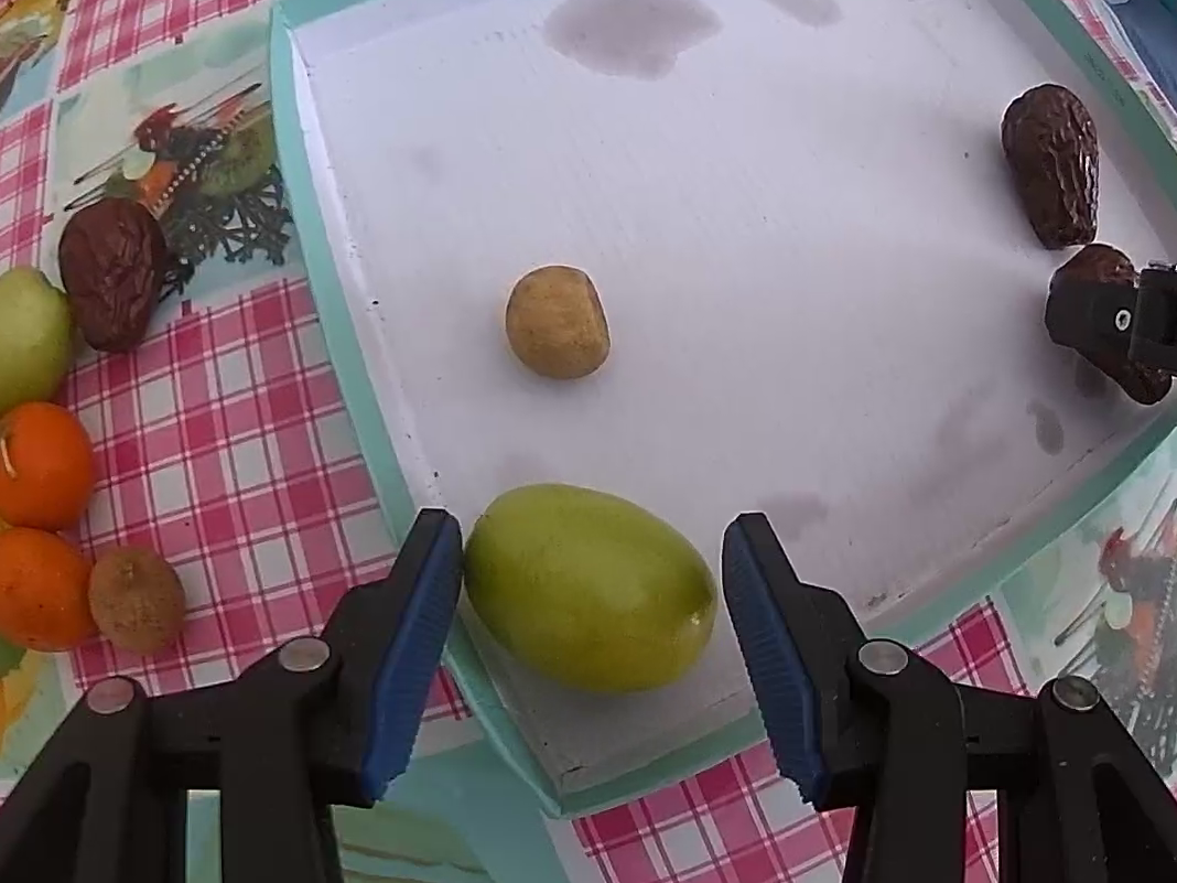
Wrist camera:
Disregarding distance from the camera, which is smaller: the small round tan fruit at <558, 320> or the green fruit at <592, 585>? small round tan fruit
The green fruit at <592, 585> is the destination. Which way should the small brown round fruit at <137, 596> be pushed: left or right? right
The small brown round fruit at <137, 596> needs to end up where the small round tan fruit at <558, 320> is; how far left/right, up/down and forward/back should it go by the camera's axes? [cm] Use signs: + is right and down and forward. (+9.7, -6.3, +2.6)
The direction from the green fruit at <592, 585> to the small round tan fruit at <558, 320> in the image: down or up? up
